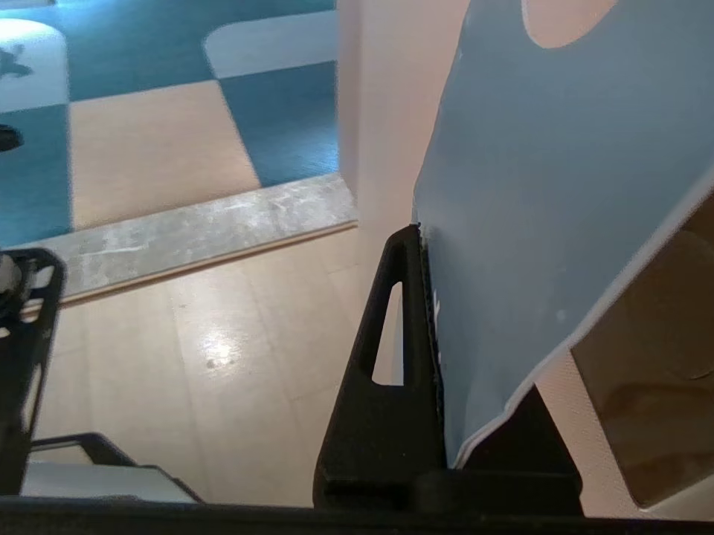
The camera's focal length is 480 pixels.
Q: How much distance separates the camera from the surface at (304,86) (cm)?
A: 189.7
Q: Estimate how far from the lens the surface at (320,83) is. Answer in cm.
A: 191.3
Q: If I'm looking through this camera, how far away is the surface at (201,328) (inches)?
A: 46.6
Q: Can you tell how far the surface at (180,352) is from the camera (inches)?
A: 44.8
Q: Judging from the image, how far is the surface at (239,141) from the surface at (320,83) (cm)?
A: 46.6
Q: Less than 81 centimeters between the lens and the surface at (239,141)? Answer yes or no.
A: no
